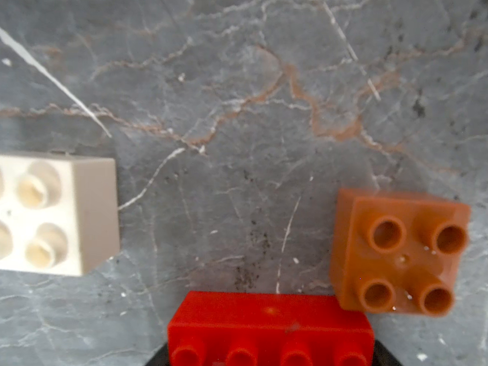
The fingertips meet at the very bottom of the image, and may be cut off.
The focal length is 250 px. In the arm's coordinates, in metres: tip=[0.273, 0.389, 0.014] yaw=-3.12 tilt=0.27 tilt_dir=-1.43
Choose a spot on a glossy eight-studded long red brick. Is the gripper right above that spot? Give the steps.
Glossy eight-studded long red brick: at (269, 365)
Going straight down, the gripper lands at: (279, 350)
Gap right in the picture ≈ -0.003 m
Gap up in the picture ≈ 0.008 m (measured in the arm's xy plane; from this camera angle, the point appears below the landing spot)
Picture right, in the arm's axes = (cos(yaw), sin(yaw)) = (cos(-3.12), sin(-3.12)) = (-1.000, -0.022)
Picture up, in the arm's axes = (-sin(yaw), cos(yaw)) = (0.022, -1.000)
Move = gap right × picture right + gap up × picture up = -0.003 × (-1.000, -0.022) + 0.008 × (0.022, -1.000) = (0.003, -0.008) m
Target = tip + move = (0.273, 0.389) + (0.003, -0.008) = (0.276, 0.381) m
Length of the move = √(0.003² + (-0.008)²) = 0.009 m
Lined up (within 0.02 m)? 0.009 < 0.02, so yes
